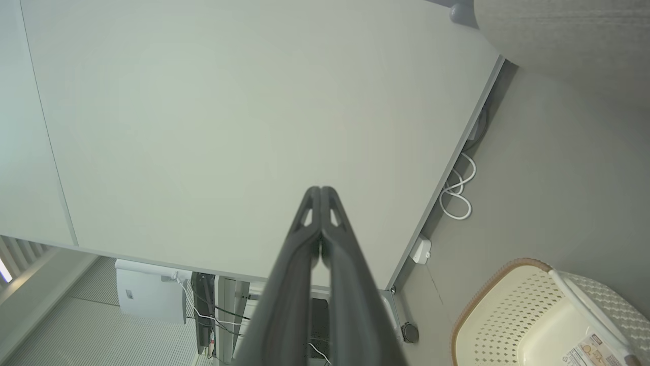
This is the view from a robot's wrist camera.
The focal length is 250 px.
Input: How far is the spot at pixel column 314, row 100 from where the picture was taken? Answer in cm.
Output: 64.1
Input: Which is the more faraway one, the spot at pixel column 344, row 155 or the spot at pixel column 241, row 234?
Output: spot at pixel column 241, row 234
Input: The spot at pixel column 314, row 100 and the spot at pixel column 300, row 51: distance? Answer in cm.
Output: 11.9
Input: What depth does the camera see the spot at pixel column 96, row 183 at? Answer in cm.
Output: 73.9
